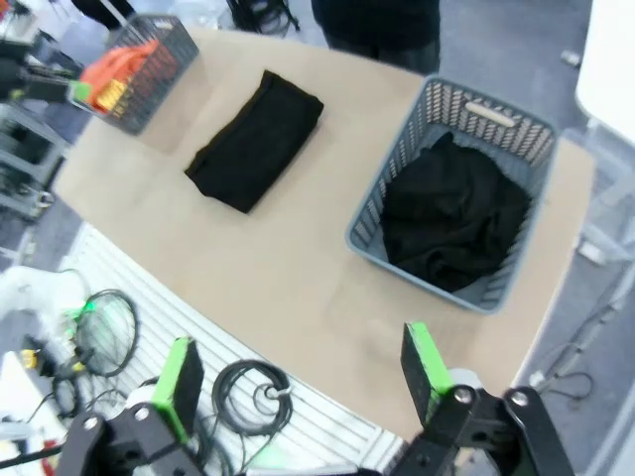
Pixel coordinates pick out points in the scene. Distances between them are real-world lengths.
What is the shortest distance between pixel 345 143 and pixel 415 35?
37.3cm

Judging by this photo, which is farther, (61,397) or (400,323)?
(61,397)

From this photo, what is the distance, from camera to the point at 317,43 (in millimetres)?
1803

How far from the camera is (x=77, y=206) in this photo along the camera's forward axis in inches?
31.31

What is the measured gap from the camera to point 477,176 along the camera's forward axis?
496mm

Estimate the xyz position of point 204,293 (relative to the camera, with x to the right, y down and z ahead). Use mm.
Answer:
(-207, 86, 645)

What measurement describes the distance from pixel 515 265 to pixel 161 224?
2.131 ft

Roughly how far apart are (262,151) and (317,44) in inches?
59.63

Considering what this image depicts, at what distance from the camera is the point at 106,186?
0.779m

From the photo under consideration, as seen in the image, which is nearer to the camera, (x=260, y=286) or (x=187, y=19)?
(x=260, y=286)

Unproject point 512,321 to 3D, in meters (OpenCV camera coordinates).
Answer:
(0.307, 0.118, 0.502)

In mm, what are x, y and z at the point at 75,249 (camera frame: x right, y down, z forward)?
(-752, 8, 954)

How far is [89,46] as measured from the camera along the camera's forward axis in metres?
2.536

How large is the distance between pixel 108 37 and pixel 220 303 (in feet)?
10.123

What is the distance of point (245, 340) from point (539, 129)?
1.945 feet

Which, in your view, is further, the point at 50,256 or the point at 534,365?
the point at 50,256

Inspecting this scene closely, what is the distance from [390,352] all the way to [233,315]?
277mm

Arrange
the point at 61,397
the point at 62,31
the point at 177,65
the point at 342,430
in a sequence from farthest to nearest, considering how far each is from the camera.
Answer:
the point at 62,31, the point at 61,397, the point at 177,65, the point at 342,430

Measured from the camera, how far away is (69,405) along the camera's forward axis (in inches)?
33.05

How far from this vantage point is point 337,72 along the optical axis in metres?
0.681

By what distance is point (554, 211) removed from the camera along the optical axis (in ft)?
1.700

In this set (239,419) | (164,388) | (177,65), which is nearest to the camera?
(164,388)

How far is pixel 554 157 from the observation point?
1.365 ft
